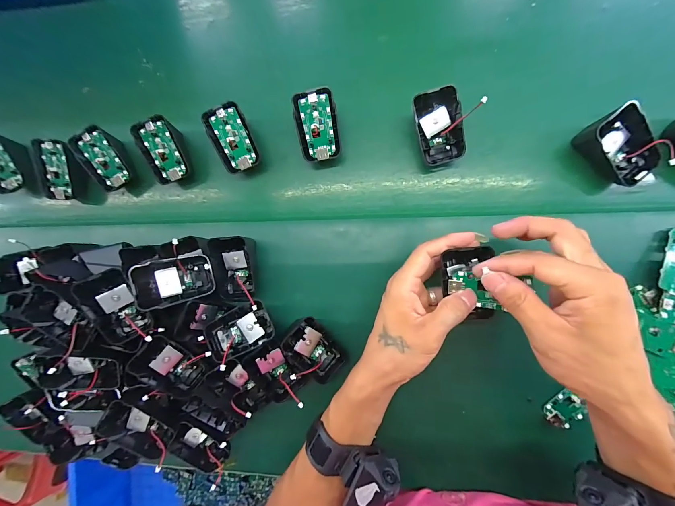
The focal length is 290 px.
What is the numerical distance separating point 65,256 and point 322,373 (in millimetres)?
315

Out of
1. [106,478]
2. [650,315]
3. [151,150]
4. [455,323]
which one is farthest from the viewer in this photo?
[106,478]

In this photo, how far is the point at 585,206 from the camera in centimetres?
29.6

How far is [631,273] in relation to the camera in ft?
0.93

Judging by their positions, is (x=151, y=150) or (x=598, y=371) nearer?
(x=598, y=371)

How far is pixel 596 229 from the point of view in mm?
294

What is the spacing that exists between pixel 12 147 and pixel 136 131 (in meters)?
0.20

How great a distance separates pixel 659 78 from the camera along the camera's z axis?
0.29 meters

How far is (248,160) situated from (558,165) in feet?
1.08

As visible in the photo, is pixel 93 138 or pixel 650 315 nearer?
pixel 650 315

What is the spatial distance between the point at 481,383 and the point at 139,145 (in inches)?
17.93

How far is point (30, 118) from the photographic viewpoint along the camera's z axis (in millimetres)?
403

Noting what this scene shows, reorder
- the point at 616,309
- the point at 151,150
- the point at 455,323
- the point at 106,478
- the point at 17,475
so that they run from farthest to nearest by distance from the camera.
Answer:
the point at 17,475 > the point at 106,478 > the point at 151,150 > the point at 455,323 > the point at 616,309

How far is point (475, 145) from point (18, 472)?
7.362ft

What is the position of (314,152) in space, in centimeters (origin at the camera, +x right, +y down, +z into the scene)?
(-2.4, -10.9, 31.6)

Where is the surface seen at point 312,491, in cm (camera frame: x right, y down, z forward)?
(-2.3, 22.1, 26.9)

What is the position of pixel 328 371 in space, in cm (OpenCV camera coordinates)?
(-0.9, 12.7, 31.4)

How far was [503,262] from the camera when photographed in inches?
8.63

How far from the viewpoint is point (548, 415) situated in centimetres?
29.5

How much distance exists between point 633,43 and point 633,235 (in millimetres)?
195

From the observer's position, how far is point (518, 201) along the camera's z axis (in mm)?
308

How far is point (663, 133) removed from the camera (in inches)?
11.21

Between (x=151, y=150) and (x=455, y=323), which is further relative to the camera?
(x=151, y=150)
